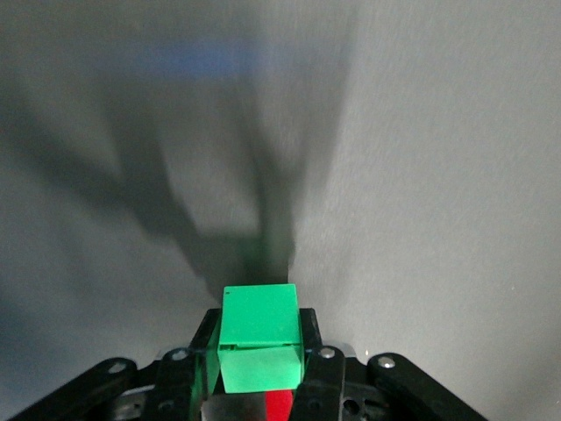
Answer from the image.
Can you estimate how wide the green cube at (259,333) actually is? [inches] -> 1.3 in
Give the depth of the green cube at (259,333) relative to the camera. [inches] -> 5.5 in
